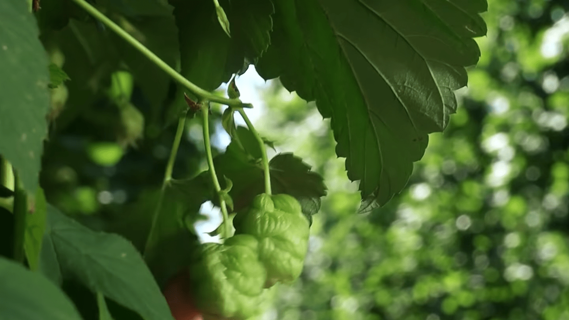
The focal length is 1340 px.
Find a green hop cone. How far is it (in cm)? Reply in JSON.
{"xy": [277, 235], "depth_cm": 51.7}
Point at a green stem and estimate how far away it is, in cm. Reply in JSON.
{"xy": [165, 183], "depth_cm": 57.4}
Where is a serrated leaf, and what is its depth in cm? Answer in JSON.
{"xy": [113, 273], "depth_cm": 42.0}
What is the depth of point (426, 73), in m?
0.520
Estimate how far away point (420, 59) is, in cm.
52.0
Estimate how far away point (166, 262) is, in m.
0.555
